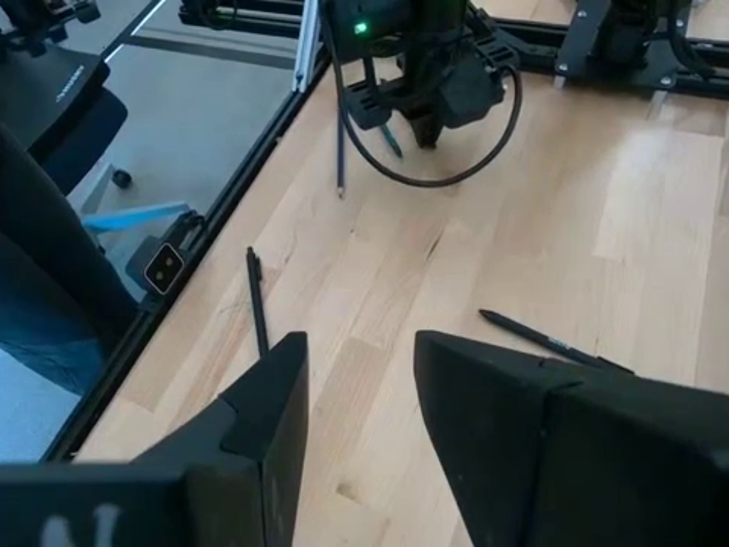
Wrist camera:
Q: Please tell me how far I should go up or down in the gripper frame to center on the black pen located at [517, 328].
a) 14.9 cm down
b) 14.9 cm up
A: a
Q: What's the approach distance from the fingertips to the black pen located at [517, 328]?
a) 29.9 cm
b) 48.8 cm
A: a
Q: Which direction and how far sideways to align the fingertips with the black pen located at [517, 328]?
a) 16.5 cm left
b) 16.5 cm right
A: b
